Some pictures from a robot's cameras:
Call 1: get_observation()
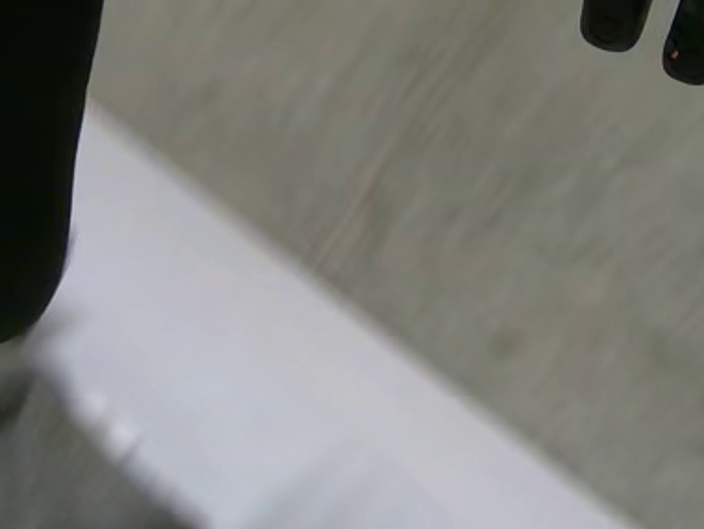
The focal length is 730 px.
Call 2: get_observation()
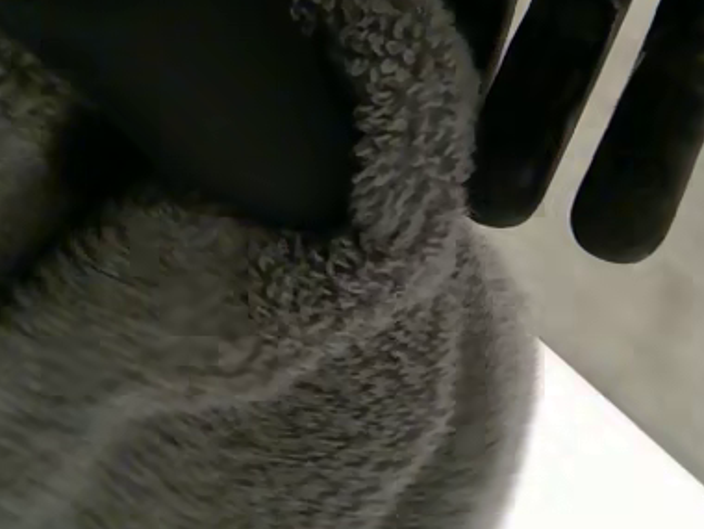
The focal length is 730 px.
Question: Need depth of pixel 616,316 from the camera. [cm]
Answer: ~61.5 cm

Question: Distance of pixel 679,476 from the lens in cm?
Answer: ~54.9 cm

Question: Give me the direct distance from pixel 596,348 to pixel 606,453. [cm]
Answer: ~12.2 cm

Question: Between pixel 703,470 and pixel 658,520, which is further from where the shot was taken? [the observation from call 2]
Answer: pixel 703,470

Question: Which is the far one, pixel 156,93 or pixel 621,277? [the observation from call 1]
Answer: pixel 156,93

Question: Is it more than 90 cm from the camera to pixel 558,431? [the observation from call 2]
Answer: no

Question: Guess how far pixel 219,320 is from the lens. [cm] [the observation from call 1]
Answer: ~64.7 cm

